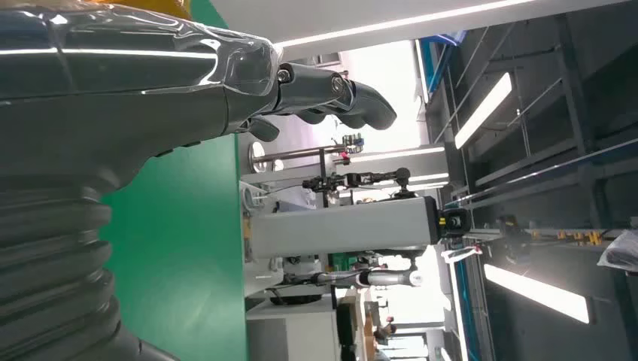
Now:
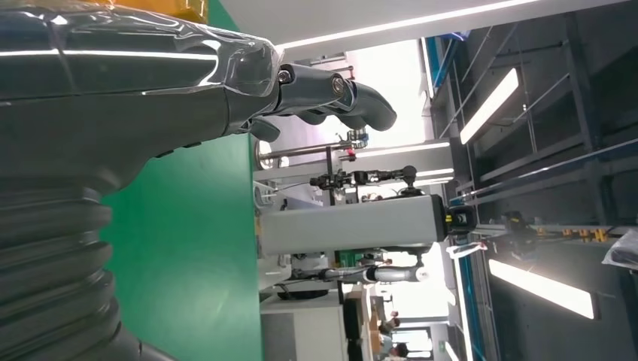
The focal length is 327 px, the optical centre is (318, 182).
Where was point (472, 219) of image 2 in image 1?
[466, 222]
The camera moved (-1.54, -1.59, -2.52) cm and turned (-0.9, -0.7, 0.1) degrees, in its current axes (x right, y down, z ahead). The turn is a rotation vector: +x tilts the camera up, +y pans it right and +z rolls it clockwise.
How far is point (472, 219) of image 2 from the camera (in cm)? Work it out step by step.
In image 1: (466, 222)
Lens distortion: small
Corrected for the turn = (466, 222) rotated by (0.9, 0.7, -0.1) degrees = (471, 217)
Parallax in y = 217 - 219 = -2 px, too small to triangulate
Estimated depth ~ 189.5 cm
